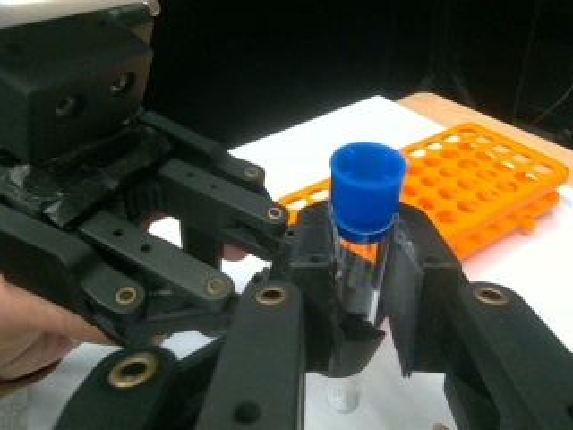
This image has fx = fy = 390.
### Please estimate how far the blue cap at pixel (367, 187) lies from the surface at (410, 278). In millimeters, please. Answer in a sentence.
I'd say 20mm.

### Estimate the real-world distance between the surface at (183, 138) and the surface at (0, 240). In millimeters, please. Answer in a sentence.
That's roughly 67mm.

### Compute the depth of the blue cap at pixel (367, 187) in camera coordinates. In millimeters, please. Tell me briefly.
Around 67mm.

